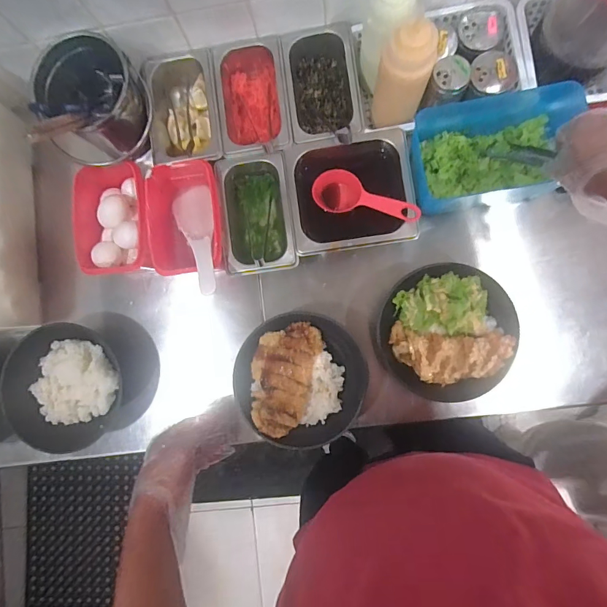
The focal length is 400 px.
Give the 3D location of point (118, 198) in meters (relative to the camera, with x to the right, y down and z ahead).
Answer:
(-0.279, -0.158, 0.604)

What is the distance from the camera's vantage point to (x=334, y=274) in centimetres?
64.0

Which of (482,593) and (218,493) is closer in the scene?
(482,593)

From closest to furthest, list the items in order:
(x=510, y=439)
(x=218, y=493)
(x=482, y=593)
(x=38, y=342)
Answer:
(x=482, y=593) < (x=38, y=342) < (x=510, y=439) < (x=218, y=493)

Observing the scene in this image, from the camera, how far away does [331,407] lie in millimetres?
561

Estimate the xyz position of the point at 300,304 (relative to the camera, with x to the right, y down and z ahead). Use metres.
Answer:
(-0.005, 0.001, 0.645)

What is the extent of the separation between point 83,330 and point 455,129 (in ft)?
2.045

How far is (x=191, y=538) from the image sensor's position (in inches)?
50.31

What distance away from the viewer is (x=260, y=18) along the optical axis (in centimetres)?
59.0

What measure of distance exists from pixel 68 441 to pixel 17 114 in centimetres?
52.2

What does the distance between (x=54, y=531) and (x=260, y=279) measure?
54.59 inches

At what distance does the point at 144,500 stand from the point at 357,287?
407mm

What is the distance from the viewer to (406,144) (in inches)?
22.39

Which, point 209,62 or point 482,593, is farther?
point 209,62

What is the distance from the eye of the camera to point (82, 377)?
59.9 cm

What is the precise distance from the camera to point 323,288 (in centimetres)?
64.2

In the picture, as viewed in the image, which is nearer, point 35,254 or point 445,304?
point 445,304

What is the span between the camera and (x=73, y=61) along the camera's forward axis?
560 mm

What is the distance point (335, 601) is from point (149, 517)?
255mm

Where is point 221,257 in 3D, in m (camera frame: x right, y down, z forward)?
(-0.116, -0.066, 0.567)

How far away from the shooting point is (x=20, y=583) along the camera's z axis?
1.395 m

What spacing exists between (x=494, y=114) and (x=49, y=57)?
617mm

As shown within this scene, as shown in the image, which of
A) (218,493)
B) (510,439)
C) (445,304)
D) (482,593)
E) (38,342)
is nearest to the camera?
(482,593)
